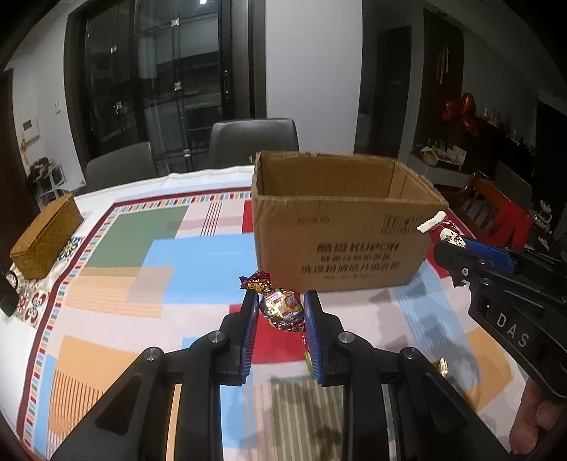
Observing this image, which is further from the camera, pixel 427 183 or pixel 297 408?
pixel 427 183

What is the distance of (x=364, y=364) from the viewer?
0.201 ft

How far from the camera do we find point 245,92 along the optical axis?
1132 mm

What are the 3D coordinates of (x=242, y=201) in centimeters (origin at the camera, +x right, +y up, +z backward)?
(-8.8, 9.1, -48.8)

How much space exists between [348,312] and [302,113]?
1262 millimetres

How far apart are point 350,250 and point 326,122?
4.143ft

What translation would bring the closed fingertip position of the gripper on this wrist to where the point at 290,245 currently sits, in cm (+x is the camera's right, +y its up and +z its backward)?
(1.0, 3.1, -10.0)

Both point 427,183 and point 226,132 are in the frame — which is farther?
point 226,132

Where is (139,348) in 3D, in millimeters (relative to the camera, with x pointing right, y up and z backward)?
(-187, -141, -219)

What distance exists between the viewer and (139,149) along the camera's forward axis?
65.6 centimetres

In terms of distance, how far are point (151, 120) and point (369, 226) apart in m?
1.634

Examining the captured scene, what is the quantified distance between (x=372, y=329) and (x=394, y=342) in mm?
36

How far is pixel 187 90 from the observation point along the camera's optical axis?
108.1cm

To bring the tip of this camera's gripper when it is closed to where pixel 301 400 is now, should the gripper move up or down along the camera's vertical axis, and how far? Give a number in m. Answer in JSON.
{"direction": "down", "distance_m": 0.135}

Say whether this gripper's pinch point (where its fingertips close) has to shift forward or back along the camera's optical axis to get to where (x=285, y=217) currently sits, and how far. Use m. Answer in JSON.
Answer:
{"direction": "forward", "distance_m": 0.077}

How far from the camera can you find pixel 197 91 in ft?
3.605

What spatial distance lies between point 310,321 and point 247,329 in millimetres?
28

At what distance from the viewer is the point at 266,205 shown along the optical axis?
198mm

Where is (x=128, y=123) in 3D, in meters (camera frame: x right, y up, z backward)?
(-1.148, 0.884, -1.156)

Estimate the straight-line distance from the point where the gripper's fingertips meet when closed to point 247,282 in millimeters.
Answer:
23

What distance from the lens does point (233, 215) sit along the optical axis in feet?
1.461

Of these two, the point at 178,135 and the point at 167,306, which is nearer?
the point at 167,306

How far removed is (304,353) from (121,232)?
0.462 meters

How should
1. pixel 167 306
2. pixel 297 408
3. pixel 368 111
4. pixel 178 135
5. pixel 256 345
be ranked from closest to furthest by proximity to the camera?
pixel 297 408 < pixel 256 345 < pixel 167 306 < pixel 178 135 < pixel 368 111

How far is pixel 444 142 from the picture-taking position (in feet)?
6.201

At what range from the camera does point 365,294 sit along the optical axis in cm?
29.2

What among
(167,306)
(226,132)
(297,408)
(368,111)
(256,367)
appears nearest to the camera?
(297,408)
